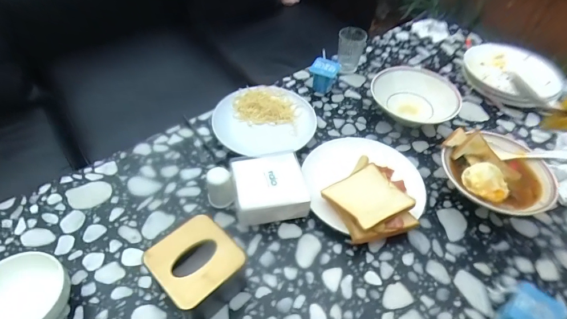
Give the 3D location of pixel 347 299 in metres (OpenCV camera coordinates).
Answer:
(0.097, 0.214, 0.532)

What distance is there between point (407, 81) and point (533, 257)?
1.469ft

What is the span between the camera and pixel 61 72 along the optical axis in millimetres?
1270

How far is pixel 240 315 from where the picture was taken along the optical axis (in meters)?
0.51

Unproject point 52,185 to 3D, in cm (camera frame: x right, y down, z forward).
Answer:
(-42.2, 4.8, 63.6)

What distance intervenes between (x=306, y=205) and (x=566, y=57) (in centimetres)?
177.2

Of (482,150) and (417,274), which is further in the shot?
(482,150)

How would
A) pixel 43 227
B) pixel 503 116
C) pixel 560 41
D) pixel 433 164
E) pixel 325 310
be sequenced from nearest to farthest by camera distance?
pixel 325 310 < pixel 43 227 < pixel 433 164 < pixel 503 116 < pixel 560 41

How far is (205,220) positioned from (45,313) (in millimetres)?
247

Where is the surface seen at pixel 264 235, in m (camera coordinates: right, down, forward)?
(-0.032, 0.129, 0.592)

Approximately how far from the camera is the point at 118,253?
0.56 metres

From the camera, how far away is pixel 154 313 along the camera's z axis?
501 mm

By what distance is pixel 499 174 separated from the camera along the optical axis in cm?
62.0

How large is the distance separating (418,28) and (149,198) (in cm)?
93.2

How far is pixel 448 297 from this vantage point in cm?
53.8

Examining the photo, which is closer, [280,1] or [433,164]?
[433,164]

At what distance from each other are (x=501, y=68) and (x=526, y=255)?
53.6 cm

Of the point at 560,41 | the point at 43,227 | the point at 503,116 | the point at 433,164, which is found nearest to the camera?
the point at 43,227

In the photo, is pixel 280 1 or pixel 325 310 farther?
pixel 280 1

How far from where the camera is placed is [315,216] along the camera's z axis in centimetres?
60.8

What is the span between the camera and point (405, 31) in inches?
42.30

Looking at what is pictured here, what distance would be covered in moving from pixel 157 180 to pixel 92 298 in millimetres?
226

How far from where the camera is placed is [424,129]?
0.79 meters
